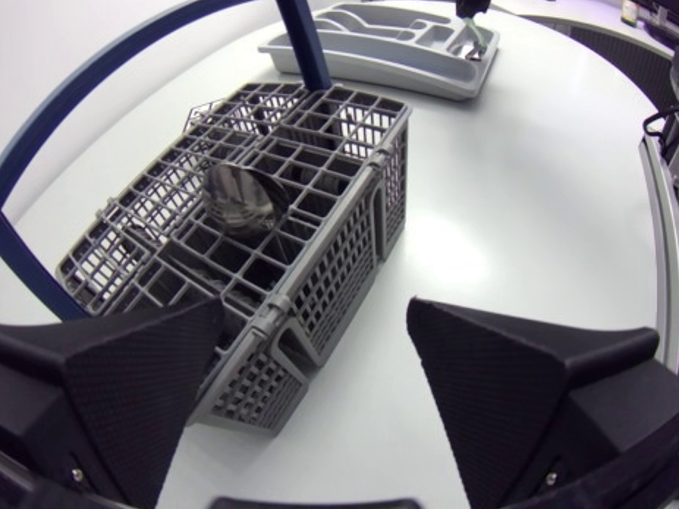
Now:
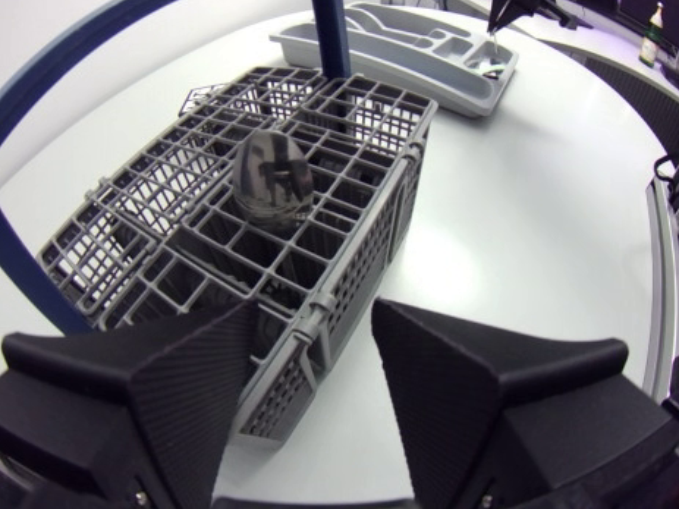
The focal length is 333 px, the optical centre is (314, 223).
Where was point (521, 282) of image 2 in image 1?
[521, 252]
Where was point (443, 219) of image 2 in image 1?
[440, 201]
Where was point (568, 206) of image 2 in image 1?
[562, 174]
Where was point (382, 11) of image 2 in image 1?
[362, 9]
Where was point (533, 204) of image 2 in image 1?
[526, 177]
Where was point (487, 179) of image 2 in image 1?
[479, 159]
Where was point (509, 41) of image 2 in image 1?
[490, 21]
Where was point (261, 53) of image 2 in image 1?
[251, 65]
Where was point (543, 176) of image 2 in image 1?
[534, 149]
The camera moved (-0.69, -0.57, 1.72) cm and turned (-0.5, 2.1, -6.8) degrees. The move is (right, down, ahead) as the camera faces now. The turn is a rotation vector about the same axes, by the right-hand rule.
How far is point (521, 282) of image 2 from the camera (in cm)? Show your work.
In image 1: (521, 252)
Lens distortion: too large to triangulate
Estimated depth ≈ 23.4 cm
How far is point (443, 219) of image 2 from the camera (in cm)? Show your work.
In image 1: (440, 201)
Lens distortion: too large to triangulate
Estimated depth ≈ 28.2 cm
